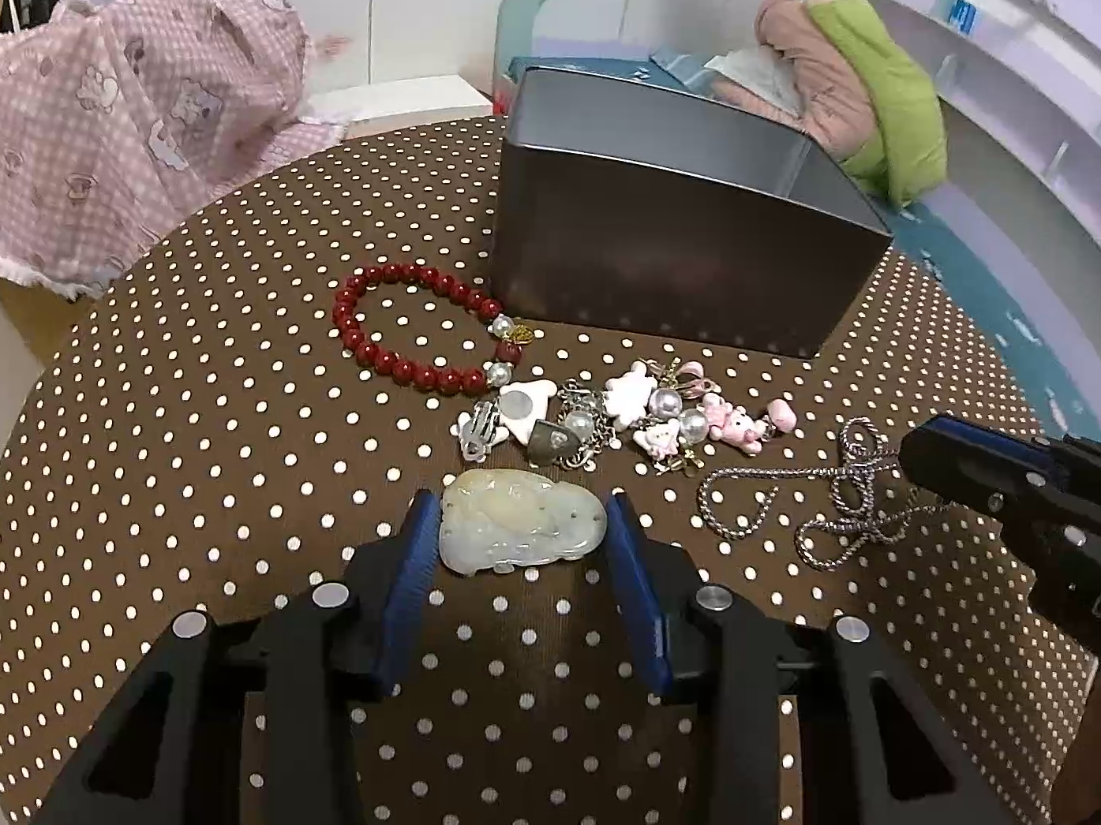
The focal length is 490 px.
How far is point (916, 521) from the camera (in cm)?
13.6
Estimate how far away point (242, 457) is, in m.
0.130
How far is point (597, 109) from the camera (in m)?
0.192
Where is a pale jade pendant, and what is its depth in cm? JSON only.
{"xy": [521, 528], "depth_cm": 12.2}
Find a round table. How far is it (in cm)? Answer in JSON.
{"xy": [166, 468], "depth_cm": 12.2}
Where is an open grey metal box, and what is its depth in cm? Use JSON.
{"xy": [678, 224], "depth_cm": 14.0}
